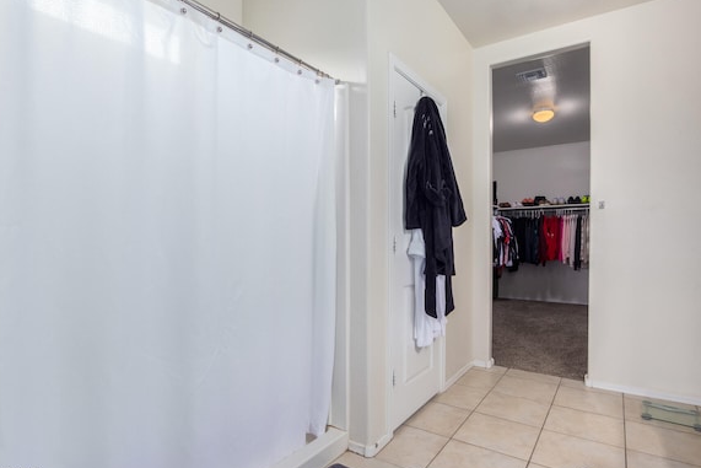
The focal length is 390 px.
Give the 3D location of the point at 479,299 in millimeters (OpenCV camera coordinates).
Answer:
(1036, 524, 3142)

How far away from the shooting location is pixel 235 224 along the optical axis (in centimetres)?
146

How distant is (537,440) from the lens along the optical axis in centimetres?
201

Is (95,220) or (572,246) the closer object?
(95,220)

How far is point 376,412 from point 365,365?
259mm

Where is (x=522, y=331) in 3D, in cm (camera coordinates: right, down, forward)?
(188, 106, 429)

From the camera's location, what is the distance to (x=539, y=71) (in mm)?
3531

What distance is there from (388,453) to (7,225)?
1.76 m

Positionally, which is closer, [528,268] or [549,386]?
[549,386]

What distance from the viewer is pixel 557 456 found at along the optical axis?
1863 mm

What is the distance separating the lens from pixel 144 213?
1186 millimetres

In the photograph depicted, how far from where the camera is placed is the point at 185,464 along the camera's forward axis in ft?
4.32

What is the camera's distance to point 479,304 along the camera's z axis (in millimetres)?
3144

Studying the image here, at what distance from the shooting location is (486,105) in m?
3.13

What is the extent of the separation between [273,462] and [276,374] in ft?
1.23

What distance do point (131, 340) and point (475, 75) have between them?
3075mm

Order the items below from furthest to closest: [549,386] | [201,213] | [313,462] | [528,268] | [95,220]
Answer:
[528,268] → [549,386] → [313,462] → [201,213] → [95,220]

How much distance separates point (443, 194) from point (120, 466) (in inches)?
72.0

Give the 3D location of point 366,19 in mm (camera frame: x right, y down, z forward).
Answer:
(74, -1008, 1831)

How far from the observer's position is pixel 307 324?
1799mm

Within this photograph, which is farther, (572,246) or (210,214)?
(572,246)

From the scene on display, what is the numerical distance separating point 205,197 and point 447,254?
1.35 metres

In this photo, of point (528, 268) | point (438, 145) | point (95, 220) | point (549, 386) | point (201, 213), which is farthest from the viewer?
point (528, 268)
